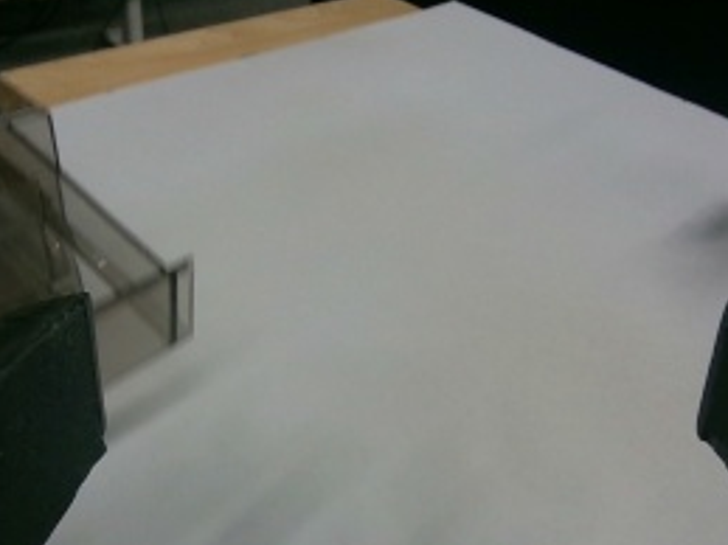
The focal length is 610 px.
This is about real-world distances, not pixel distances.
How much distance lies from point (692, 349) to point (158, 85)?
1.191 ft

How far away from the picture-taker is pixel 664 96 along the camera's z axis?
0.537 metres

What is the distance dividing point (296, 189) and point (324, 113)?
9.6 cm

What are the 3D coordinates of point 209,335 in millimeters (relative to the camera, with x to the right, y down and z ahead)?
(-67, 27, 258)

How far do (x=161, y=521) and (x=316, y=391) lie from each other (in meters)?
0.077

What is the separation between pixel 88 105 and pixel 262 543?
0.306m

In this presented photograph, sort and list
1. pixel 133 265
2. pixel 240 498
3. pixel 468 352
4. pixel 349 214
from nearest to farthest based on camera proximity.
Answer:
1. pixel 133 265
2. pixel 240 498
3. pixel 468 352
4. pixel 349 214

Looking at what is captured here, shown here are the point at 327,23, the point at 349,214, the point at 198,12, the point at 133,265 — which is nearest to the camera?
the point at 133,265

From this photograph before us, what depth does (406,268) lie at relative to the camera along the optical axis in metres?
0.315

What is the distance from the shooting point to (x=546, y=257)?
0.343 metres

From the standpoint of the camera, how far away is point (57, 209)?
0.177 m

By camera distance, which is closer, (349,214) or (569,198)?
(349,214)

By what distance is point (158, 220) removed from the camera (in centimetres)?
31.1

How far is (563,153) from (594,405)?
0.737 ft

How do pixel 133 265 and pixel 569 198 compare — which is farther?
pixel 569 198

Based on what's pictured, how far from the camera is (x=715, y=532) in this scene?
229mm

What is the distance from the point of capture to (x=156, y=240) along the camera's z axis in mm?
299

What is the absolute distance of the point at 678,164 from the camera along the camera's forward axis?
450 mm

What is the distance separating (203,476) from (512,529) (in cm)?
11.1

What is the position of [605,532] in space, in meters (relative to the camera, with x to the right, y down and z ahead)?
(0.088, 0.095, 0.221)

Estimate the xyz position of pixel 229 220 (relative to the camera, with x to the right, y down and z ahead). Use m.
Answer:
(-0.072, -0.027, 0.320)

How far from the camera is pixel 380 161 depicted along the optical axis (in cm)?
38.9

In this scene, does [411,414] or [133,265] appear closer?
[133,265]
